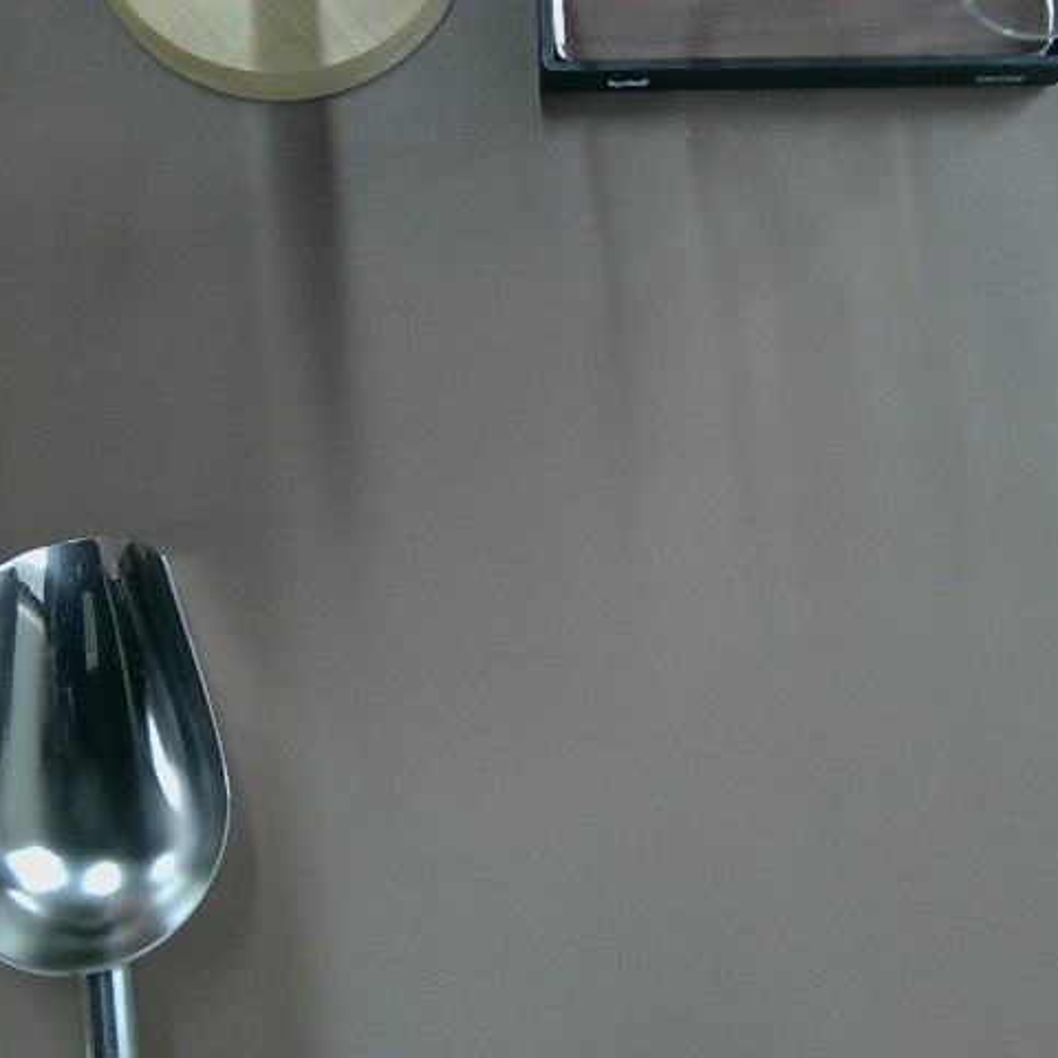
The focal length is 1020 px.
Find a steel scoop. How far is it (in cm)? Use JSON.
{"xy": [82, 772], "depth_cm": 34.7}
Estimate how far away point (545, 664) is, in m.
0.385
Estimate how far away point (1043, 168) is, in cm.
40.6
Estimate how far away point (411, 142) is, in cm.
39.7
